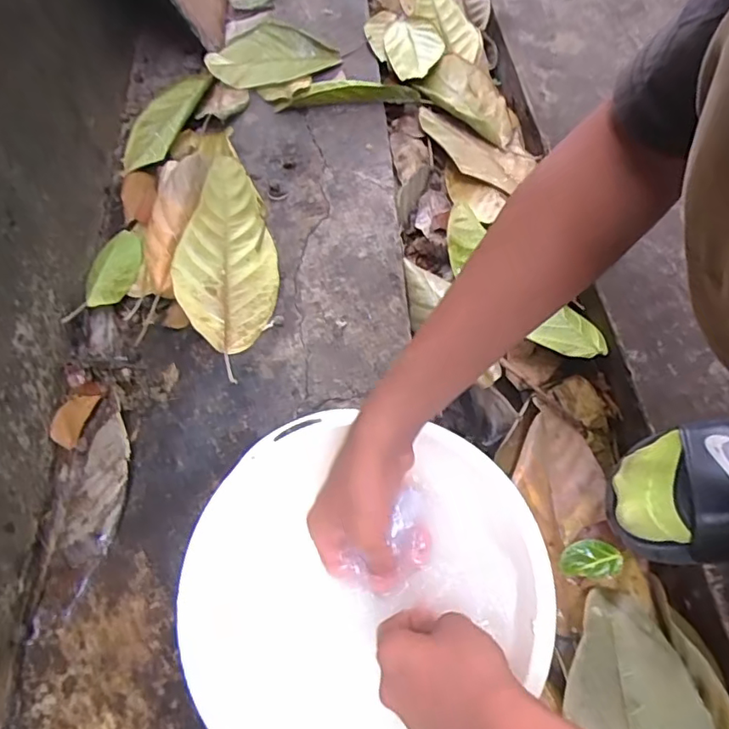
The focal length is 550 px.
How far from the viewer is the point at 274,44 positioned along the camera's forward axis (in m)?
0.792

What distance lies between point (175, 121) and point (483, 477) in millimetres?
624

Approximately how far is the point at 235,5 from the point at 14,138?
52.8 cm

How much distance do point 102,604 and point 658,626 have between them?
469mm

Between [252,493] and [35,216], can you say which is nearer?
[252,493]

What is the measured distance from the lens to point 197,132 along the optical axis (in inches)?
29.02

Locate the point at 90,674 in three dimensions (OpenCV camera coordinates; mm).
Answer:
(-217, 245, 438)

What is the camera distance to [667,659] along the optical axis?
1.471ft

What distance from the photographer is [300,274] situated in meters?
0.633

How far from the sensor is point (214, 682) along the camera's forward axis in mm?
351

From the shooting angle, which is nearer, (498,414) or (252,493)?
(252,493)

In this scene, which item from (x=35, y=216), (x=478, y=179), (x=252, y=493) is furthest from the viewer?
(x=478, y=179)

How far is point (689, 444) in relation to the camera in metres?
0.474

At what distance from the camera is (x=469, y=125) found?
2.561ft

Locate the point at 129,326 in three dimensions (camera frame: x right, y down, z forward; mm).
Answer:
(-251, -40, 593)

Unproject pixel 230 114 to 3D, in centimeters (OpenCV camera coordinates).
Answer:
(-18.3, -34.2, 75.7)

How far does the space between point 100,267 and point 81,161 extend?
0.478 feet

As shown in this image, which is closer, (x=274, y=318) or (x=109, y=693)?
(x=109, y=693)

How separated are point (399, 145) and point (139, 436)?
51.3 cm

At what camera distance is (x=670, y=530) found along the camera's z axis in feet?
1.455

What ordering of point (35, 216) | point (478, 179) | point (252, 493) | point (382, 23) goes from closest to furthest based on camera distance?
point (252, 493) → point (35, 216) → point (478, 179) → point (382, 23)

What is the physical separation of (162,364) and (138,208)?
8.59 inches

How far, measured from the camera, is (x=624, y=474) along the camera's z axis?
1.565 ft
